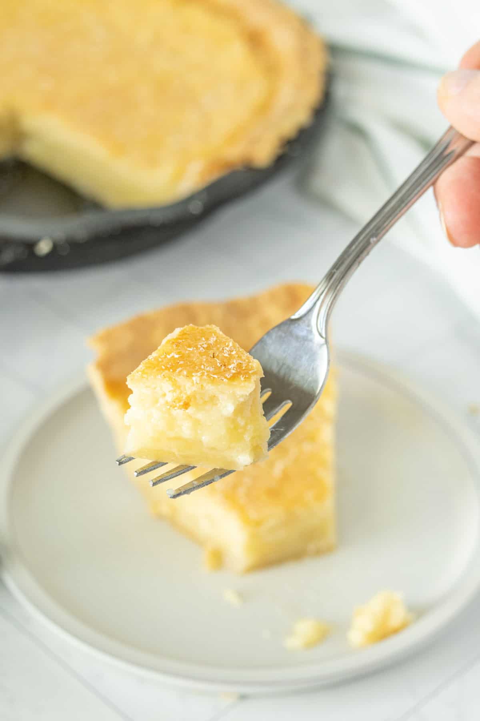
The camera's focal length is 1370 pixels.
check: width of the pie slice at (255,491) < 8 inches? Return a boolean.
true

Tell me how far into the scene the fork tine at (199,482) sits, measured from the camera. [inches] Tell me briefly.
Looks like 13.8 inches.

